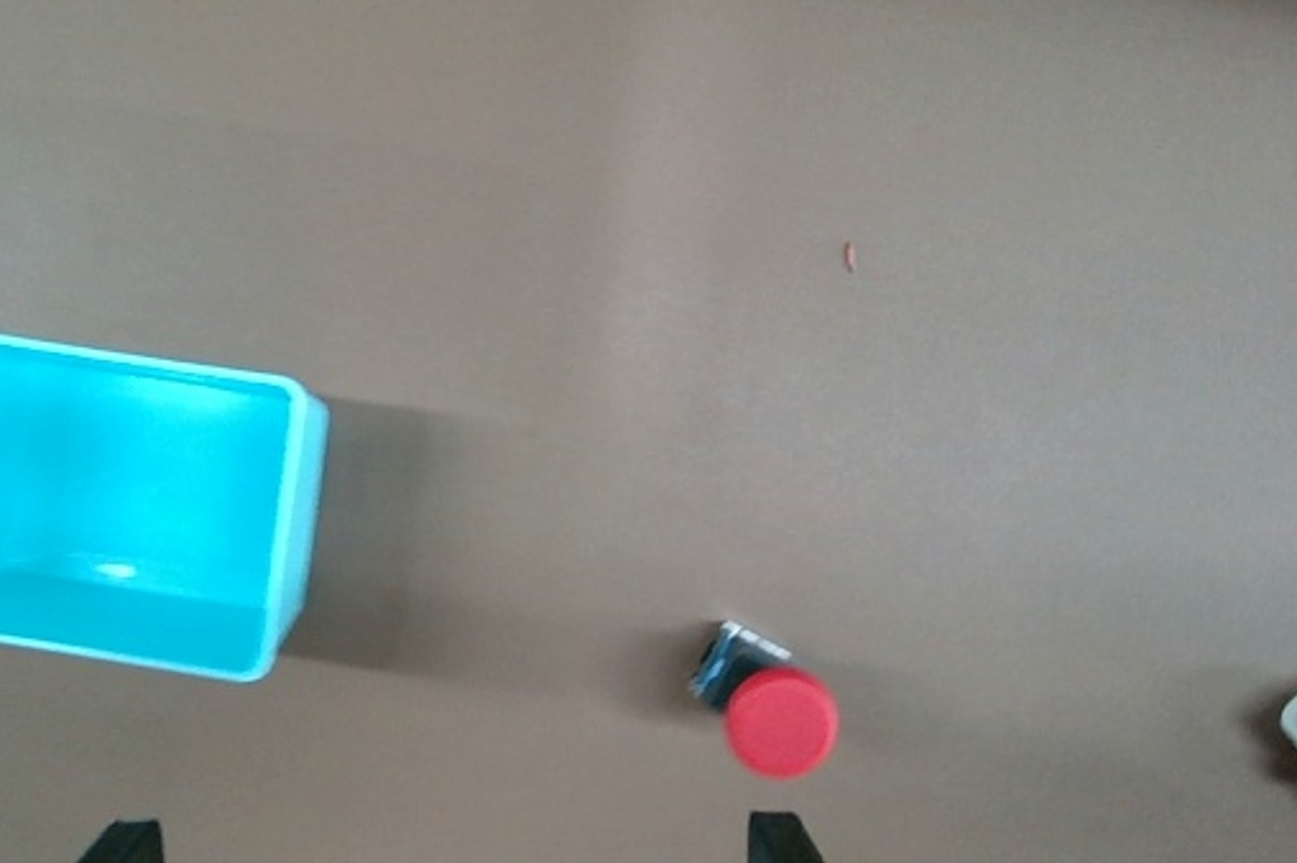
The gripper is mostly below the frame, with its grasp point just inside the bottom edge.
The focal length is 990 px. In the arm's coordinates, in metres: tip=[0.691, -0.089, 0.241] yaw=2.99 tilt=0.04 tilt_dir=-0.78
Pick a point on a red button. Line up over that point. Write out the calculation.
Red button: at (779, 718)
Spot straight below the gripper: (517, 575)
Offset right in the image ≈ 0.091 m
Offset up in the image ≈ -0.038 m
Image right, in the arm's axes = (cos(yaw), sin(yaw)) = (cos(2.99), sin(2.99)) = (-0.989, 0.151)
Image up, in the arm's axes = (-sin(yaw), cos(yaw)) = (-0.151, -0.989)
Move = offset right × image right + offset up × image up = 0.091 × (-0.989, 0.151) + (-0.038) × (-0.151, -0.989) = (-0.084, 0.051) m
Goal = tip + move = (0.691, -0.089) + (-0.084, 0.051) = (0.607, -0.038) m
Distance to move = √((-0.084)² + 0.051²) = 0.098 m
Lined up already (within 0.02 m)? 0.098 ≥ 0.02, so no
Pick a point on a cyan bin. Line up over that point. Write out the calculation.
Cyan bin: at (294, 529)
Spot straight below the gripper: (517, 575)
Offset right in the image ≈ -0.079 m
Offset up in the image ≈ 0.027 m
Image right, in the arm's axes = (cos(yaw), sin(yaw)) = (cos(2.99), sin(2.99)) = (-0.989, 0.151)
Image up, in the arm's axes = (-sin(yaw), cos(yaw)) = (-0.151, -0.989)
Move = offset right × image right + offset up × image up = -0.079 × (-0.989, 0.151) + 0.027 × (-0.151, -0.989) = (0.074, -0.039) m
Goal = tip + move = (0.691, -0.089) + (0.074, -0.039) = (0.765, -0.128) m
Distance to move = √(0.074² + (-0.039)²) = 0.084 m
Lined up already (within 0.02 m)? 0.084 ≥ 0.02, so no
